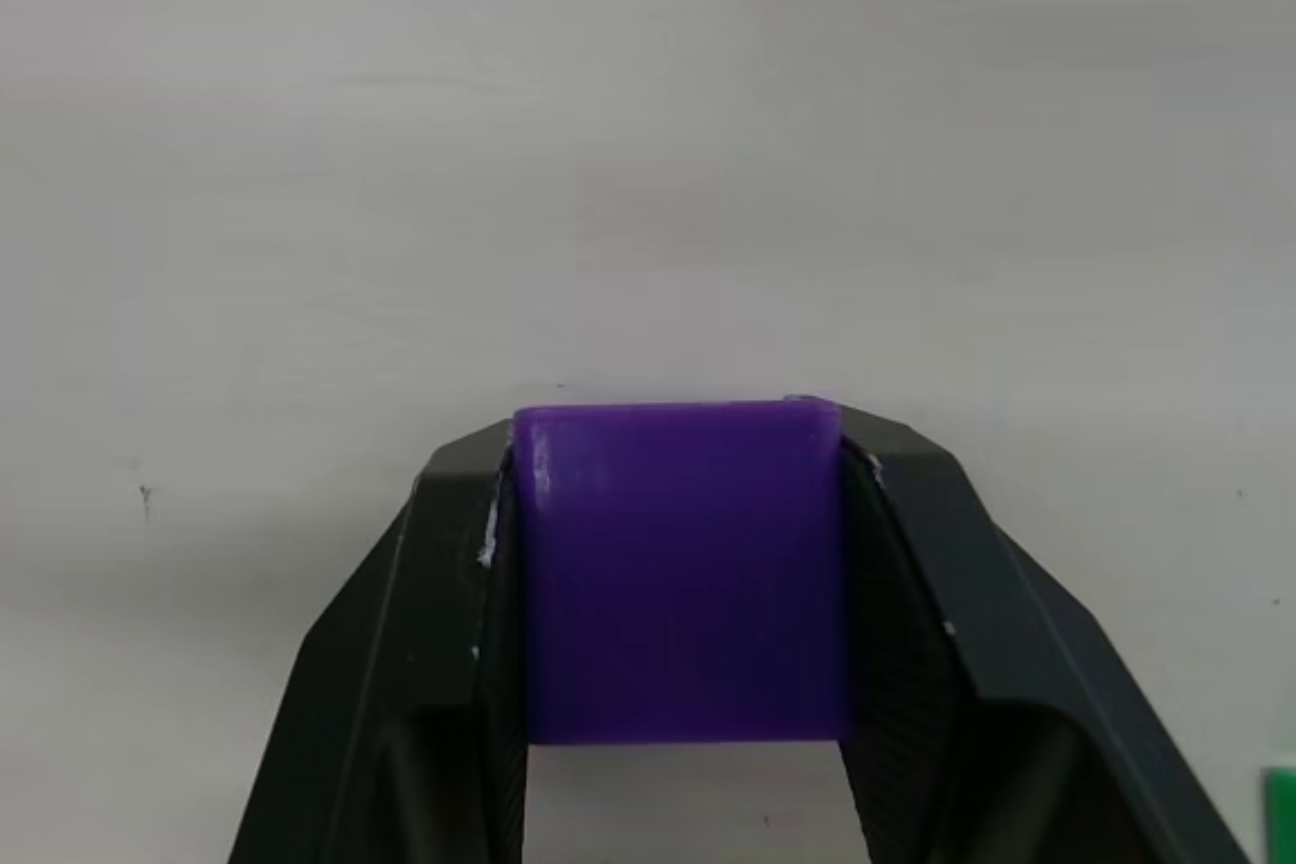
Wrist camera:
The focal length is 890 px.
Q1. Ignore everything else; how wide is the block?
A1. 28 millimetres

